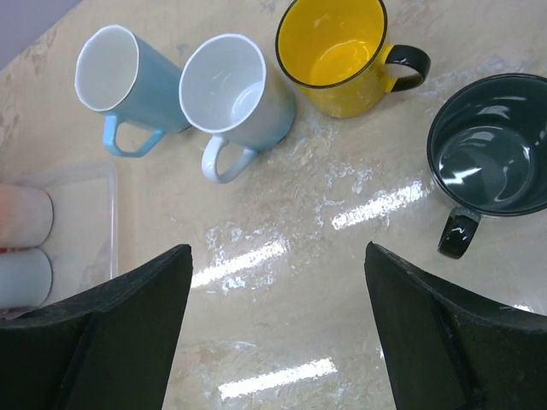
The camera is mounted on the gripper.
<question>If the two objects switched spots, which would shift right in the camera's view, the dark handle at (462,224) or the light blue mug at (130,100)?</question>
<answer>The light blue mug</answer>
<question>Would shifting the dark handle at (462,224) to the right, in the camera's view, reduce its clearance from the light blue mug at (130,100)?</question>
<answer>No</answer>
